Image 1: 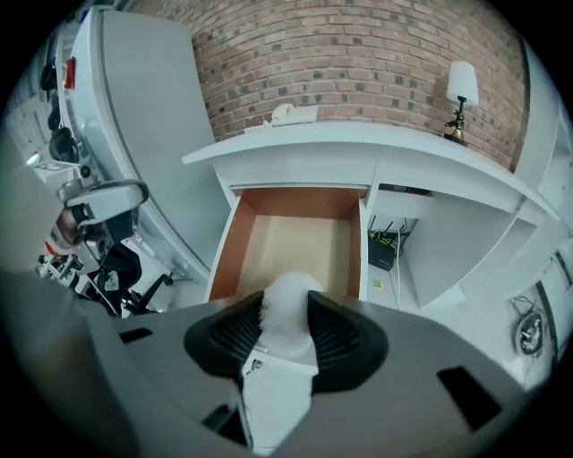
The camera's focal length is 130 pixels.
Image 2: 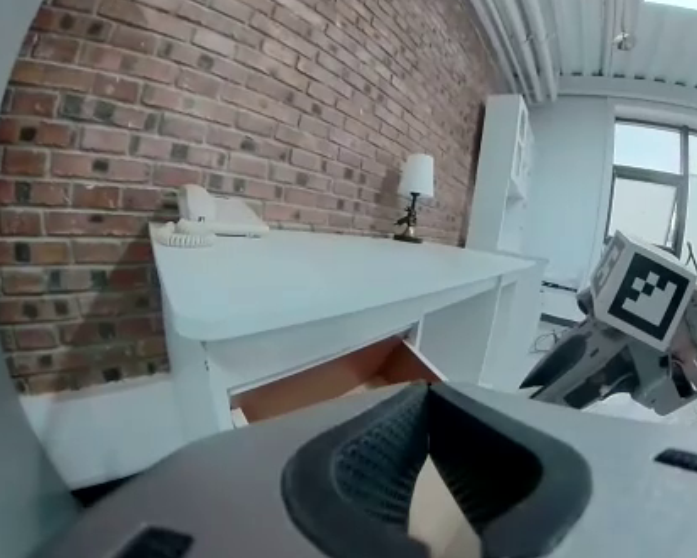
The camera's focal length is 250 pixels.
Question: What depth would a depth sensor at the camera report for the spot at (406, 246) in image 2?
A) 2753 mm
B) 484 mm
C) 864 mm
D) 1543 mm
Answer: C

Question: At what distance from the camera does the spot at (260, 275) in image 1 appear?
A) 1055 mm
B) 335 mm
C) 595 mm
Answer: B

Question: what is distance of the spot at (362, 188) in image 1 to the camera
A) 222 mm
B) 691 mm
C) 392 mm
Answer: A

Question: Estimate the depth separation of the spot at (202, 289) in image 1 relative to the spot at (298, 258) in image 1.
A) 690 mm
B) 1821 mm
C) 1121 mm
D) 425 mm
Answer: D

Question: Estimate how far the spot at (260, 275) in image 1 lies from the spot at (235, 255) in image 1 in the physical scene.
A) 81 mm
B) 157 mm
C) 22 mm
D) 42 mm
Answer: A

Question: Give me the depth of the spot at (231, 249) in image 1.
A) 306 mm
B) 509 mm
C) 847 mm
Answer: A

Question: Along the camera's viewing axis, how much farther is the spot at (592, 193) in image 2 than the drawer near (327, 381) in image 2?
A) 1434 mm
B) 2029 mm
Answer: A

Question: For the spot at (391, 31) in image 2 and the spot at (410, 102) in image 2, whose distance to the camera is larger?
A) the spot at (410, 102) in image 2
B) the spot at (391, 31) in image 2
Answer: A

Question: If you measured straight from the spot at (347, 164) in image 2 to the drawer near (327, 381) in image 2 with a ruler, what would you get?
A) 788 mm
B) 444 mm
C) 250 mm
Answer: A

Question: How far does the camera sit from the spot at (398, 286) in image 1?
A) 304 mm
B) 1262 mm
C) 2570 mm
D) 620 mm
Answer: D

